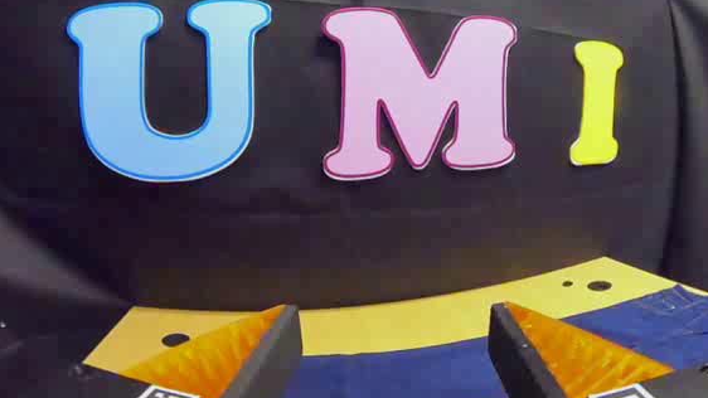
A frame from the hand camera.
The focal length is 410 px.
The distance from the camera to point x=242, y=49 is 0.597 meters.
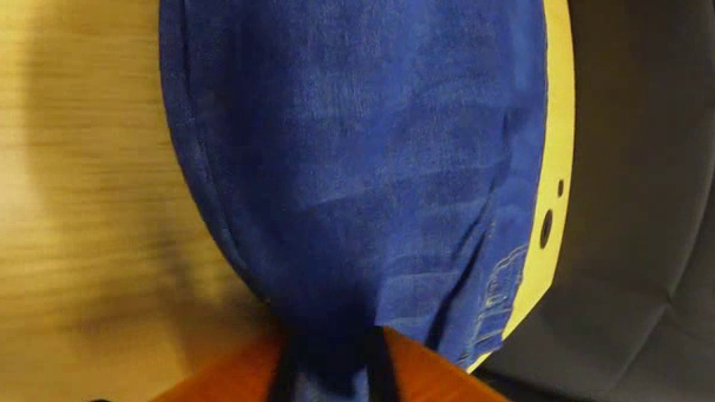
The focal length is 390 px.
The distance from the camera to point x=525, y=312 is 0.454 meters.
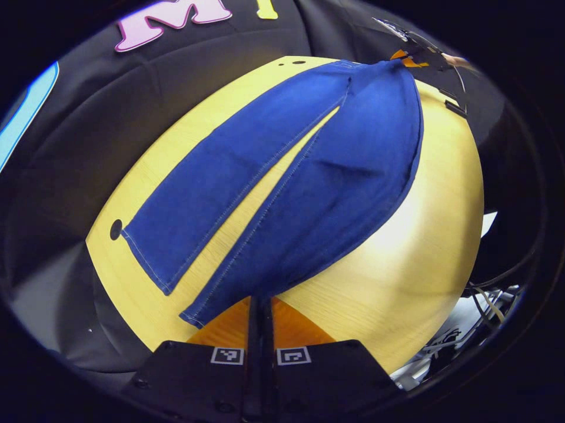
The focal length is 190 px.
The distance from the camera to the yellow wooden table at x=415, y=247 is 0.207 meters.
